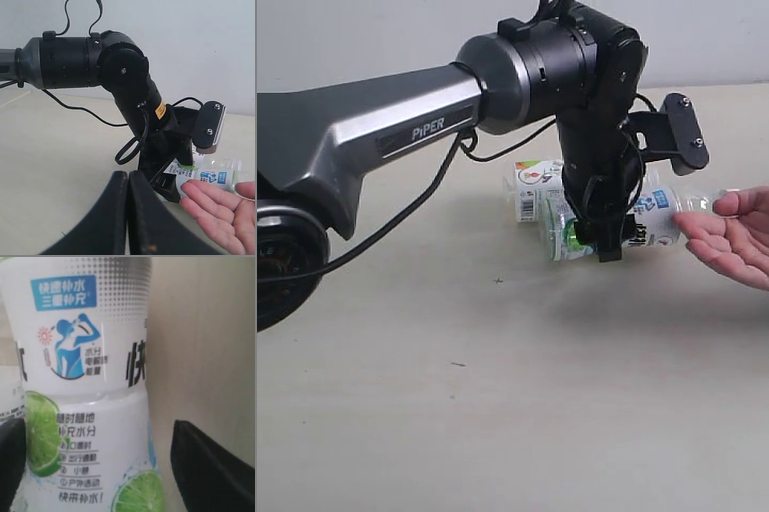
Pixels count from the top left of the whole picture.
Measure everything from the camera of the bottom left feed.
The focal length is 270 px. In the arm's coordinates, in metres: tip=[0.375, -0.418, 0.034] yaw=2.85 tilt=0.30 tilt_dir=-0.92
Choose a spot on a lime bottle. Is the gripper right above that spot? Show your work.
Lime bottle: pixel (84, 356)
Spot straight below the gripper: (102, 439)
Gap right in the image: about -0.002 m
Gap up in the image: about 0.039 m
Image right, in the arm's axes = (cos(yaw), sin(yaw)) = (cos(2.85), sin(2.85)) = (-0.958, 0.287)
Image up, in the arm's axes = (-sin(yaw), cos(yaw)) = (-0.287, -0.958)
Move = gap right * image right + gap up * image up = -0.002 * (-0.958, 0.287) + 0.039 * (-0.287, -0.958) = (-0.009, -0.038) m
Target = tip + move = (0.375, -0.418) + (-0.009, -0.038) = (0.366, -0.456) m
Length of the move = sqrt((-0.009)^2 + (-0.038)^2) = 0.039 m
Lined up (within 0.02 m)? 0.039 >= 0.02, so no
